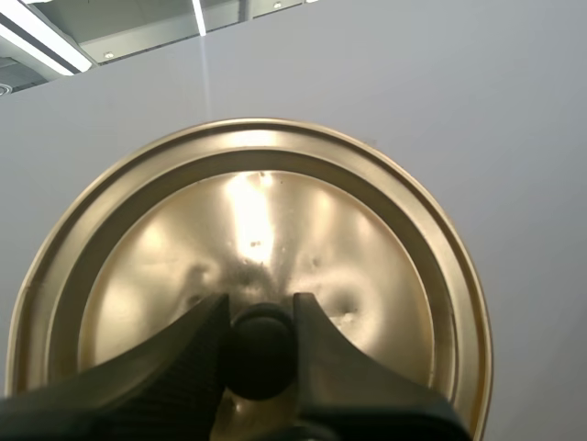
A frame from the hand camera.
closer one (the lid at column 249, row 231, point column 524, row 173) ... the lid at column 249, row 231
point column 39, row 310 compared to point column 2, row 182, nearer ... point column 39, row 310
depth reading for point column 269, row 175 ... 14.7 cm
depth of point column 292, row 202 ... 14.6 cm
